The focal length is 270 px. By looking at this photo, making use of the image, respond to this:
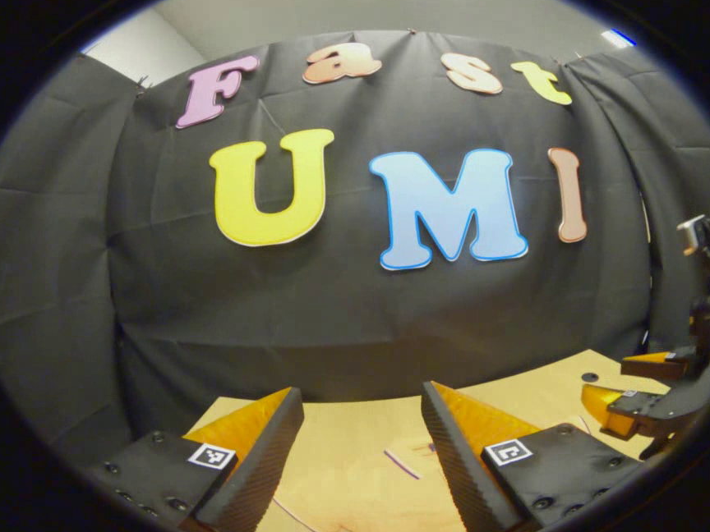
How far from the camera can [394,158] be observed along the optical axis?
598 mm

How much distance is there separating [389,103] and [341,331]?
2.311 feet

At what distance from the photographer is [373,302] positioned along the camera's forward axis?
0.614 m

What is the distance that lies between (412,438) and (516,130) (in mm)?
957

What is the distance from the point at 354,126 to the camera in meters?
0.612

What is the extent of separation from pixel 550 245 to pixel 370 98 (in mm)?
695

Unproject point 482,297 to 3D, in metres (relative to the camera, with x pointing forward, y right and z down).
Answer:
(0.570, 0.304, 0.085)

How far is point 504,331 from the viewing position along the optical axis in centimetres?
58.7

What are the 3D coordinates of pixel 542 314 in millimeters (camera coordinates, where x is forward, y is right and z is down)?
(589, 525, 150)

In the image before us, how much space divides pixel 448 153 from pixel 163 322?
0.974 metres

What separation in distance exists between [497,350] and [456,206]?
43.5cm

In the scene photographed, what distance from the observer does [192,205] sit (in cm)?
63.4

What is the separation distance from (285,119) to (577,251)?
97.1cm

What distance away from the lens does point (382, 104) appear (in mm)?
601

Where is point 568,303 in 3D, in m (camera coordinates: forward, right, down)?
(0.591, 0.639, 0.124)

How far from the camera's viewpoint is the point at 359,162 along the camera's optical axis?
0.613m

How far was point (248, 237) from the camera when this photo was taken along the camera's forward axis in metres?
0.619

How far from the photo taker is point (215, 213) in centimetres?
62.5
